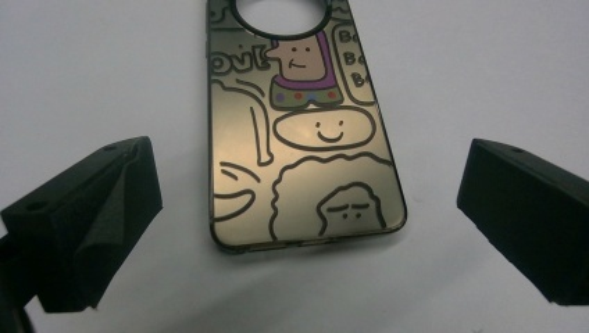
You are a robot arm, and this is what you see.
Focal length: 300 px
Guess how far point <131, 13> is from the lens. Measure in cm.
16.8 centimeters
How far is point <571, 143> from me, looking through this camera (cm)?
16.4 centimeters
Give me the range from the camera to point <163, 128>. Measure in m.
0.140 meters
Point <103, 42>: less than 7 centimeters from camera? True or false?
False
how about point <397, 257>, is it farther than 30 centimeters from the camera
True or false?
False
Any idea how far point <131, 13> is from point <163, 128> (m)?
0.080 meters
